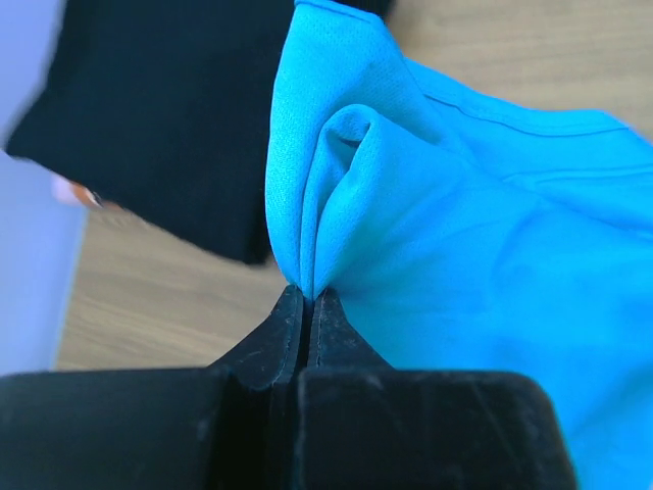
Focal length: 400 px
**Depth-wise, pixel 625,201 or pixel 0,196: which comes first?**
pixel 625,201

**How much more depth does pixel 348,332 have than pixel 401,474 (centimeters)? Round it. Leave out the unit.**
7

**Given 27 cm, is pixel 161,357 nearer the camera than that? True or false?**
false

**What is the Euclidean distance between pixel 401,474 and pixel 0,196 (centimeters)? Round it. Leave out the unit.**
51

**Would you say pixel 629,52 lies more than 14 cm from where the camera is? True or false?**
true

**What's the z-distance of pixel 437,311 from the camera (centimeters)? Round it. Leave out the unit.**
21

